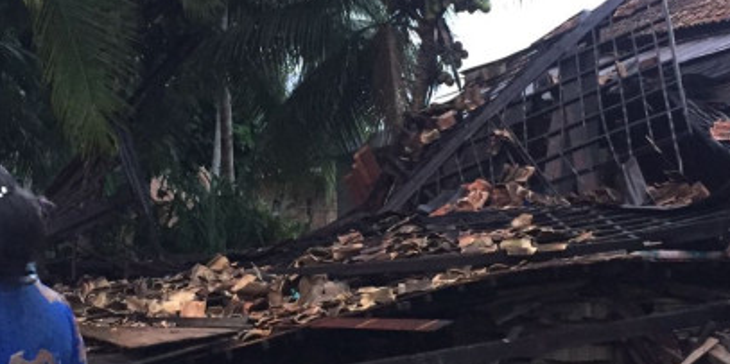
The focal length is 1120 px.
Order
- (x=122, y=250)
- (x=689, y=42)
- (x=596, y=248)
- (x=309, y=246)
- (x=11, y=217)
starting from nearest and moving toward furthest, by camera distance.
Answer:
(x=11, y=217), (x=596, y=248), (x=309, y=246), (x=122, y=250), (x=689, y=42)

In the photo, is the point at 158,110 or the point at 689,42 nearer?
the point at 158,110

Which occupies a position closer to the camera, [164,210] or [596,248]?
[596,248]

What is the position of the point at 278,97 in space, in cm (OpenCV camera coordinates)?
(-114, -112, 1475)

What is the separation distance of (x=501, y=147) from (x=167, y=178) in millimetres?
4864

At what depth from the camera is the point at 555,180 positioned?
11.5 metres

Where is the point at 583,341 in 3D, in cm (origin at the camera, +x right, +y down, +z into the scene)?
(173, 126, 901)

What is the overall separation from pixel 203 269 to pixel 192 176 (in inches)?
227

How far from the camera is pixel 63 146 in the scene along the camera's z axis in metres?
14.4

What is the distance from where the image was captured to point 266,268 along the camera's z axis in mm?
10048

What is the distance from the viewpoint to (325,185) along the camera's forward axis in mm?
15295

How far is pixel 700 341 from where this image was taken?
9.19m

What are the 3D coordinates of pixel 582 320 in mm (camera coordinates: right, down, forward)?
(1757, 1122, 9248)

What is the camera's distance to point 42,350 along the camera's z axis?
2.58 meters

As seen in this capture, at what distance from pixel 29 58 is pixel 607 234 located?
9298mm

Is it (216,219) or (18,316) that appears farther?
(216,219)

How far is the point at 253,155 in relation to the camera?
1415 cm

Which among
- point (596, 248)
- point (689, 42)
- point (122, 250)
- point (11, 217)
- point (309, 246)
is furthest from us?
point (689, 42)

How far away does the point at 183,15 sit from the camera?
1439cm

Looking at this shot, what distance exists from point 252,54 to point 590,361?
18.9 ft

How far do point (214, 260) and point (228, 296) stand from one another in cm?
162

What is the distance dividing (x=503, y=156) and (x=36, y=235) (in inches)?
372

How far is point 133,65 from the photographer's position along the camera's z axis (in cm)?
1264
